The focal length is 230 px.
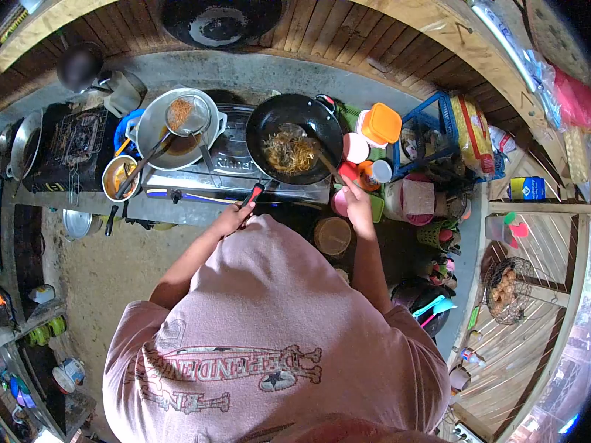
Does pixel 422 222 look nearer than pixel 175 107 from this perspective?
No

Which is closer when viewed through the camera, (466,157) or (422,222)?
(466,157)

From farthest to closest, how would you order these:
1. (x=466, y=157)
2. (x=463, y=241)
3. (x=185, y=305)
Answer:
(x=463, y=241) → (x=466, y=157) → (x=185, y=305)

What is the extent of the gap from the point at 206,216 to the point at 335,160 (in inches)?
21.15

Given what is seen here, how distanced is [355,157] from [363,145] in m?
0.07

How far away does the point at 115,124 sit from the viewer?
2.349 feet

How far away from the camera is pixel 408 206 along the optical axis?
0.81 metres

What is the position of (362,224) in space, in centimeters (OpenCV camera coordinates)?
(16.8, 0.6, 54.7)

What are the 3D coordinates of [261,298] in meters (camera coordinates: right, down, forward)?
(-0.044, 0.101, 0.281)

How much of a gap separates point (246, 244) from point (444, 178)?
90.0 cm

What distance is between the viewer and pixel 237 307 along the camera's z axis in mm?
259

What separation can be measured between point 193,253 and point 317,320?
0.37 meters

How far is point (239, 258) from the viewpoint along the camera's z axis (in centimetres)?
37.7

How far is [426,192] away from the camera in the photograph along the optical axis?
832 millimetres

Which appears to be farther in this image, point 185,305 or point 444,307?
point 444,307

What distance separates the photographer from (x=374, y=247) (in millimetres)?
543

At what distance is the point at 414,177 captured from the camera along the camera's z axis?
2.680 ft

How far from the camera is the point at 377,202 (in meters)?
0.95

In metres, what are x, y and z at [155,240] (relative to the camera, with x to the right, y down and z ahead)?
(-0.998, 0.133, 1.395)

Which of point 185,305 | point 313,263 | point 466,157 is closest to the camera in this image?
point 185,305

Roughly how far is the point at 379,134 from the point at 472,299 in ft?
2.88

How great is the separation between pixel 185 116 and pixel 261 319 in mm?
689

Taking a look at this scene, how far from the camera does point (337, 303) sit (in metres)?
0.29
